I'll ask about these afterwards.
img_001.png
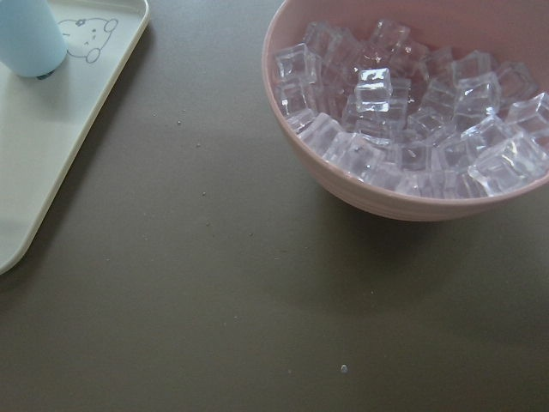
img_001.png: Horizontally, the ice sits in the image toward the right.
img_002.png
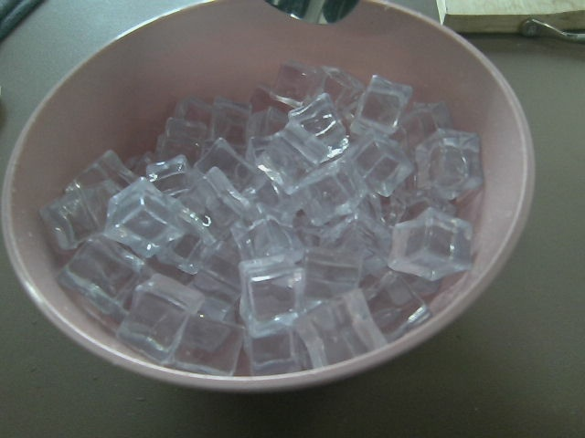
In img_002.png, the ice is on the right.
